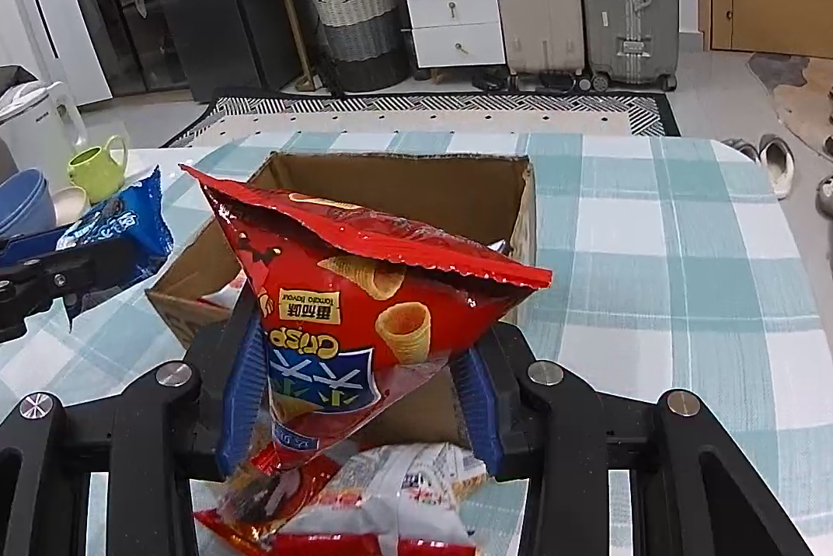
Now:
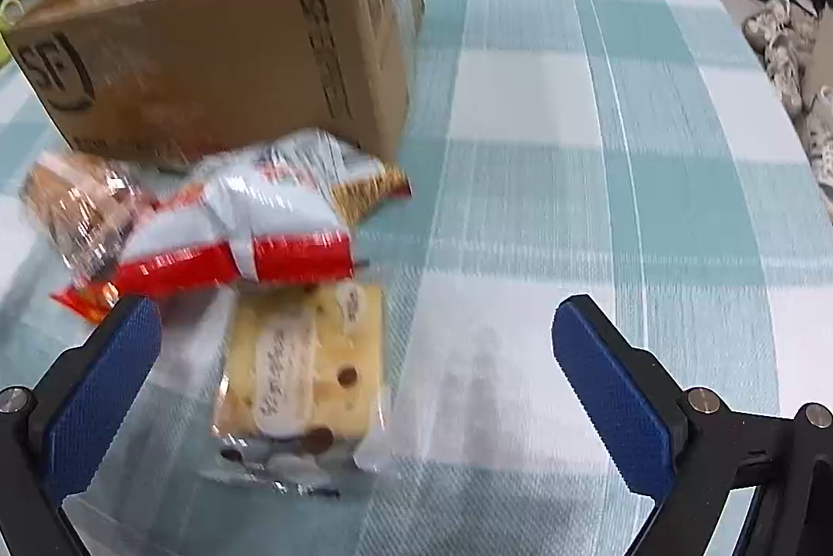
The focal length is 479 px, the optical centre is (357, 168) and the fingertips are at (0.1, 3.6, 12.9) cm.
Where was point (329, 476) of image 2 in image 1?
out of view
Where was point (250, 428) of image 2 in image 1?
out of view
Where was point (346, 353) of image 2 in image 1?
out of view
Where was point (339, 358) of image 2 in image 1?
out of view
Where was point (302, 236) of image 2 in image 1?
[437, 540]
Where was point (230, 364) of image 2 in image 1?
out of view
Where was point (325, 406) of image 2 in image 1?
out of view
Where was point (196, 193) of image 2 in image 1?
[354, 499]
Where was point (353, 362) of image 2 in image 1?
out of view
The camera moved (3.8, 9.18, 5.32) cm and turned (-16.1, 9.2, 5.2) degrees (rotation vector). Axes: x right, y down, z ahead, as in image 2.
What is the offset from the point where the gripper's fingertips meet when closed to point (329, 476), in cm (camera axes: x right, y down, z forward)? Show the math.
In image 1: out of view, so can't triangulate
Depth by eye ≈ 15.3 cm
Right of the camera ≈ -1.0 cm
Down from the camera ≈ 11.6 cm
From the fingertips = (right, down, depth) - fingertips = (-1.0, 11.6, 15.3) - (0.1, 3.6, 12.9) = (-1.1, 8.0, 2.4) cm
Between the fingers? no
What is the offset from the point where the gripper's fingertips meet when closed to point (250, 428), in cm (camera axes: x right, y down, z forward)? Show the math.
In image 1: out of view, so can't triangulate
Depth by eye ≈ 16.4 cm
Right of the camera ≈ -4.2 cm
Down from the camera ≈ 10.2 cm
From the fingertips = (right, down, depth) - fingertips = (-4.2, 10.2, 16.4) - (0.1, 3.6, 12.9) = (-4.3, 6.6, 3.5) cm
Between the fingers? no
